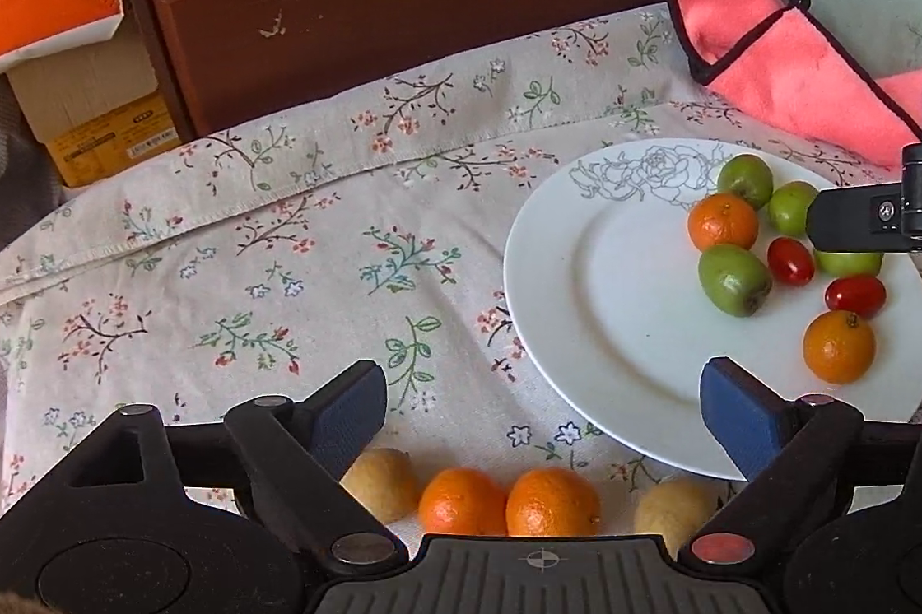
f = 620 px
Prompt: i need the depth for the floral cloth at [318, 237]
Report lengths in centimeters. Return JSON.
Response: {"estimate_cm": 30.0}

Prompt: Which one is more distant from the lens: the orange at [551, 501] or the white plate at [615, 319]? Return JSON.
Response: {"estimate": "white plate"}

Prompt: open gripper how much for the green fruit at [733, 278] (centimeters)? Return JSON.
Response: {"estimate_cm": 3.5}

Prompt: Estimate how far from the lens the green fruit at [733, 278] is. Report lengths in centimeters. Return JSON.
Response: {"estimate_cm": 25.1}

